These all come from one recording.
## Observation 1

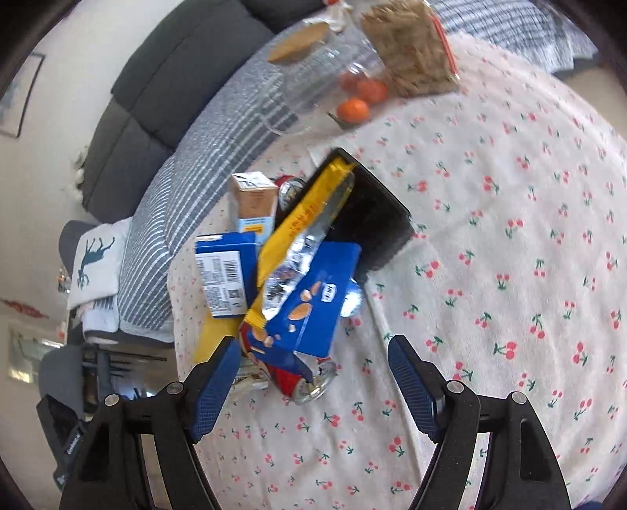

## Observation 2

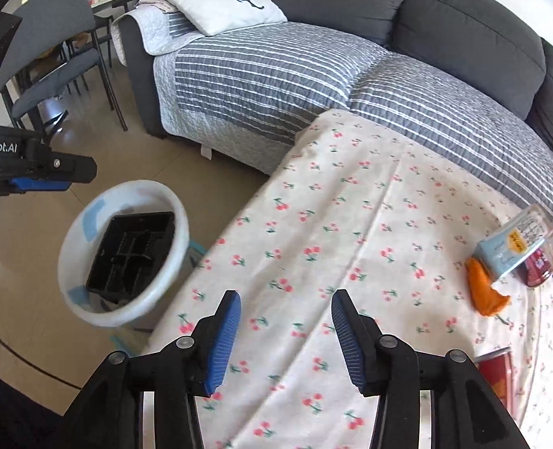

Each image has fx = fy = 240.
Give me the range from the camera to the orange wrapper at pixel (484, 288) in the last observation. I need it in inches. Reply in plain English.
The z-distance from the camera to the orange wrapper at pixel (484, 288) in the last observation is 6.8 inches.
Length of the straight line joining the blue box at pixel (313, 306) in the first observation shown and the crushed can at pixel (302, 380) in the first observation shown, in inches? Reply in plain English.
The 3D distance between the blue box at pixel (313, 306) in the first observation shown and the crushed can at pixel (302, 380) in the first observation shown comes to 2.3 inches.
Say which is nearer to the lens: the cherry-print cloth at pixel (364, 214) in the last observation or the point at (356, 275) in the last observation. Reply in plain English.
Comparing the cherry-print cloth at pixel (364, 214) in the last observation and the point at (356, 275) in the last observation, the smaller distance from the camera belongs to the point at (356, 275) in the last observation.
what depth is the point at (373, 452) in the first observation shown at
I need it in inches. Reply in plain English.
The picture puts the point at (373, 452) in the first observation shown at a depth of 6.2 inches.
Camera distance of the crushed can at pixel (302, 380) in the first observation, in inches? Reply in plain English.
The depth of the crushed can at pixel (302, 380) in the first observation is 6.6 inches.
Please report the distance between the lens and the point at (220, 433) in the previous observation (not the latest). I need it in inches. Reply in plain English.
The distance between the lens and the point at (220, 433) in the previous observation (not the latest) is 10.7 inches.
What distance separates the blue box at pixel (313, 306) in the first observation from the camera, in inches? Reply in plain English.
Seen from the camera, the blue box at pixel (313, 306) in the first observation lies at a depth of 6.5 inches.
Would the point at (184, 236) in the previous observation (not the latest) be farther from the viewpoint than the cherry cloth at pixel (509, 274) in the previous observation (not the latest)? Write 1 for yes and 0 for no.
1
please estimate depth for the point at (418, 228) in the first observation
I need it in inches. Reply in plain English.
From where the picture was taken, the point at (418, 228) in the first observation is about 7.1 inches away.
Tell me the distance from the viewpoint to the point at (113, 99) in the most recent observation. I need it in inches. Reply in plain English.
The point at (113, 99) in the most recent observation sits 30.6 inches from the camera.
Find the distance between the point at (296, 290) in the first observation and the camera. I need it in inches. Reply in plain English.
The distance from the camera to the point at (296, 290) in the first observation is 6.8 inches.
